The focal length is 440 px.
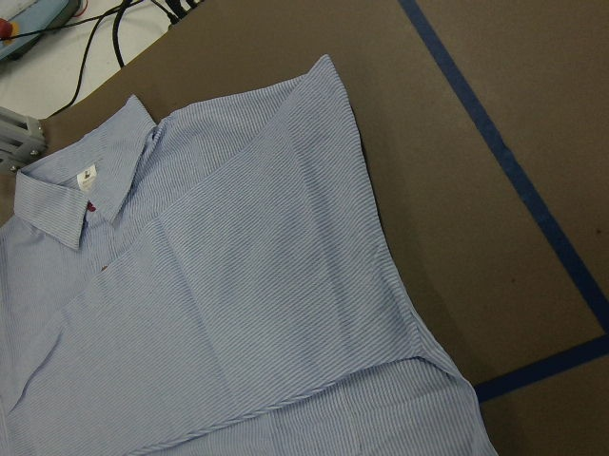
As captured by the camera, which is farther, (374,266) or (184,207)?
(184,207)

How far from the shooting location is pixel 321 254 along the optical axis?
315 mm

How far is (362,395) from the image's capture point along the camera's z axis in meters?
0.29

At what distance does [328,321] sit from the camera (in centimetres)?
30.5

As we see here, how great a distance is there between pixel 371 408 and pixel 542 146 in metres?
0.20

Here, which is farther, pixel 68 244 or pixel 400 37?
pixel 68 244

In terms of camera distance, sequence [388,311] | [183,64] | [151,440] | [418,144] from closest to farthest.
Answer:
1. [388,311]
2. [418,144]
3. [151,440]
4. [183,64]

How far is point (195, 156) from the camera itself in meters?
0.39

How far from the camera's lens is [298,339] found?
0.31m

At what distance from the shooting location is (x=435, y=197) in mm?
297

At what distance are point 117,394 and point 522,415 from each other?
0.31 m

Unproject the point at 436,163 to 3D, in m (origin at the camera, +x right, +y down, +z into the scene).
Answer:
(0.089, -0.043, 0.301)

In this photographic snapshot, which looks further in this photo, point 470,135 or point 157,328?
point 157,328

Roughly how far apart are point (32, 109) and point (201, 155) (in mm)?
452

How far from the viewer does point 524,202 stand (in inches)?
10.79

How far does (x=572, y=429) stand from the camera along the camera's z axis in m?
0.24

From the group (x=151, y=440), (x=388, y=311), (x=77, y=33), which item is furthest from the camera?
(x=77, y=33)

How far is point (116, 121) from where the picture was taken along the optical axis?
16.90 inches

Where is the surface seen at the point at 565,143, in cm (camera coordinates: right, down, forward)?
(16.0, -5.1, 27.0)

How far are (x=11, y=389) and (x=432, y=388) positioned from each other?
401mm

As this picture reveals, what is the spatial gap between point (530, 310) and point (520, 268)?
2.5 cm

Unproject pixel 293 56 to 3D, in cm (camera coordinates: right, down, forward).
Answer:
(-1.0, -14.2, 36.5)

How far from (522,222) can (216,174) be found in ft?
0.78
